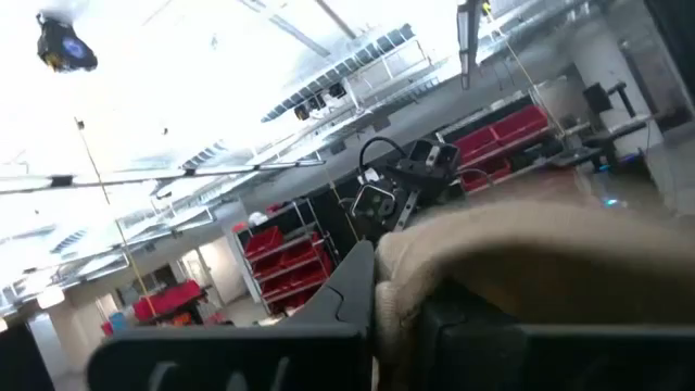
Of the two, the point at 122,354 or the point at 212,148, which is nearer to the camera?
the point at 122,354

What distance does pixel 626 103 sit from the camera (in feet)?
12.446

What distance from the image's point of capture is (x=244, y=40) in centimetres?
326.1

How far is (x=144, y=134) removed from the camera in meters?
3.774

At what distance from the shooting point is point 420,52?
177.07 inches

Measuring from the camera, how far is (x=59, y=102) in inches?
111.48

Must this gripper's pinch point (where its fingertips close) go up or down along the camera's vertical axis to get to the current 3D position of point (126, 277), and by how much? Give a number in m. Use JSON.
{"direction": "down", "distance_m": 1.040}

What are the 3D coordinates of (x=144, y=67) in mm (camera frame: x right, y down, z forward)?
(-1749, -1114, 2965)

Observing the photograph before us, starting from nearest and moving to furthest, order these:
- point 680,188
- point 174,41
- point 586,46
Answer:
point 174,41
point 680,188
point 586,46

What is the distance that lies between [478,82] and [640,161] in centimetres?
201.6

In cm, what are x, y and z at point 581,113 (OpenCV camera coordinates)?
(271.1, -99.9, 408.2)

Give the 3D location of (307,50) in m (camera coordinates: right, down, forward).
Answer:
(-0.469, -1.636, 3.867)

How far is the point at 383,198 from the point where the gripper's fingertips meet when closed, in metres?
0.312

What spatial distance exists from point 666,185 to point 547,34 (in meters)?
2.143

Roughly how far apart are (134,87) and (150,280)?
111.22 inches

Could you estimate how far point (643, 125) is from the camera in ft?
12.257

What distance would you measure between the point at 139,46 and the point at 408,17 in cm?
272.8

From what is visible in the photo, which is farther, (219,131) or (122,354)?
(219,131)

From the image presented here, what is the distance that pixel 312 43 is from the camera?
3732mm

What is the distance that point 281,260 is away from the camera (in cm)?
547.1

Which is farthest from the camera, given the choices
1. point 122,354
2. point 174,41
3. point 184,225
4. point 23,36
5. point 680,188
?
point 184,225

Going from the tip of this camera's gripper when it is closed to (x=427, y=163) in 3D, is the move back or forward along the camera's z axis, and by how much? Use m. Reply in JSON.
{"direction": "forward", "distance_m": 0.277}

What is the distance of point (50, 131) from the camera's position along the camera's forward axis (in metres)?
3.070

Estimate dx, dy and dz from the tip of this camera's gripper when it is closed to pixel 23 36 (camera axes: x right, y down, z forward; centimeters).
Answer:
(-209.6, -105.5, 211.6)

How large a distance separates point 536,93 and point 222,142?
4115 mm

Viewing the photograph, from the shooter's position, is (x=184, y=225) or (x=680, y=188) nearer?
(x=680, y=188)

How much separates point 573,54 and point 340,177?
3355mm
